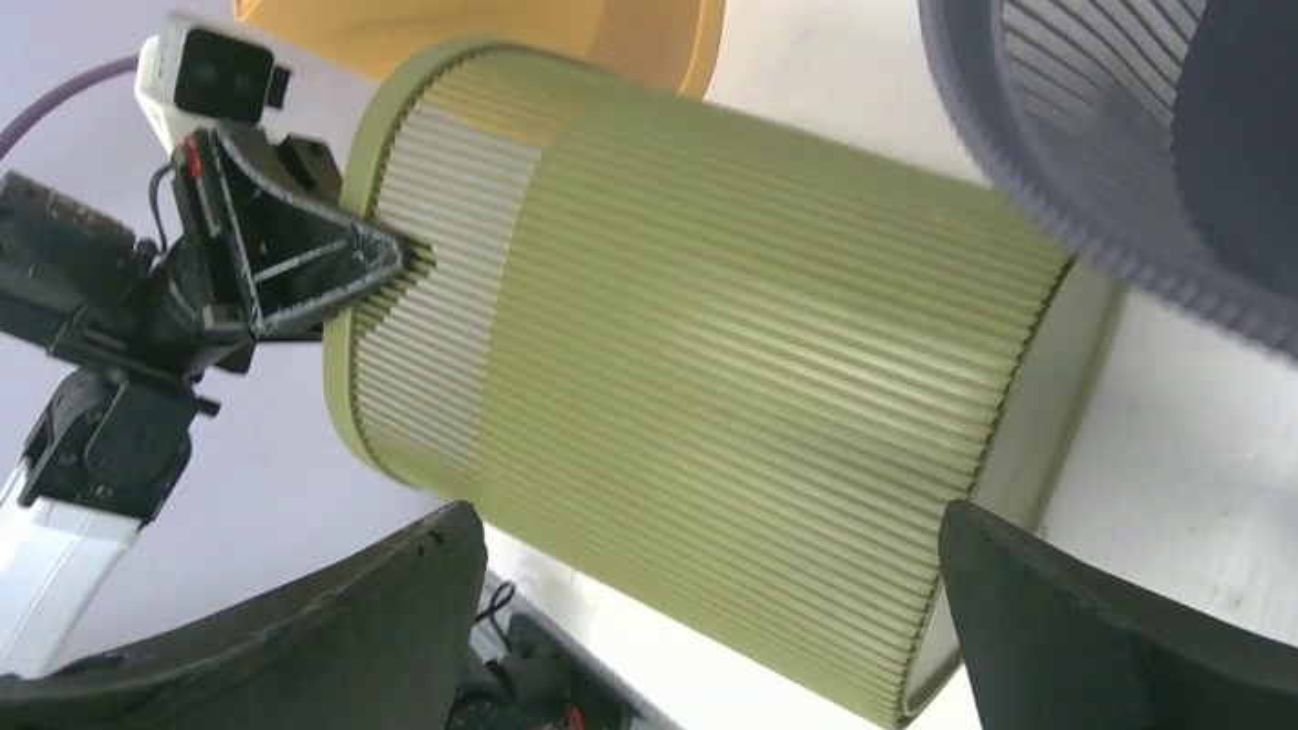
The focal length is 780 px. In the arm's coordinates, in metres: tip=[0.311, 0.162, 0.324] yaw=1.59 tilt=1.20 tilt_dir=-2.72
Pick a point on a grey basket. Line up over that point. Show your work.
Grey basket: at (1187, 107)
Going straight down, the gripper lands at: (1187, 516)
Gap right in the picture ≈ 0.061 m
Gap up in the picture ≈ 0.103 m
Picture right, in the arm's axes = (cos(yaw), sin(yaw)) = (cos(1.59), sin(1.59)) = (-0.019, 1.000)
Picture up, in the arm's axes = (-sin(yaw), cos(yaw)) = (-1.000, -0.019)
Move = gap right × picture right + gap up × picture up = 0.061 × (-0.019, 1.000) + 0.103 × (-1.000, -0.019) = (-0.104, 0.059) m
Goal = tip + move = (0.311, 0.162) + (-0.104, 0.059) = (0.207, 0.221) m
Distance to move = √((-0.104)² + 0.059²) = 0.120 m
Lined up to begin with (within 0.02 m)? 0.120 ≥ 0.02, so no
